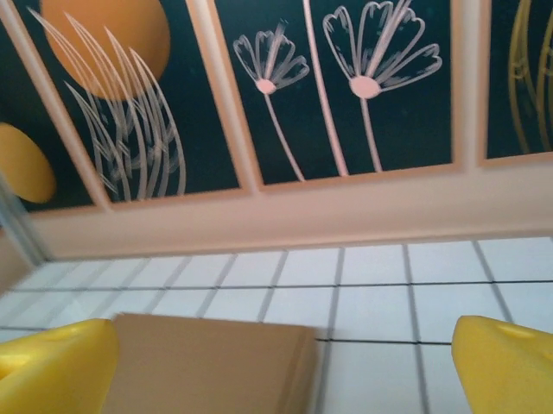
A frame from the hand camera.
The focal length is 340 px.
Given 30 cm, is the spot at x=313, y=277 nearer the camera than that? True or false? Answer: false
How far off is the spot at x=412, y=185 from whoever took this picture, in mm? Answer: approx. 540 mm
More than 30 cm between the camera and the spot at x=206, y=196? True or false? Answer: true
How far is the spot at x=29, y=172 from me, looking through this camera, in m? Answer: approx. 0.738 m
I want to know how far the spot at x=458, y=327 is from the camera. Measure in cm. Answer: approx. 9.1 cm
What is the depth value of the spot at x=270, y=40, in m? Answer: approx. 0.492 m
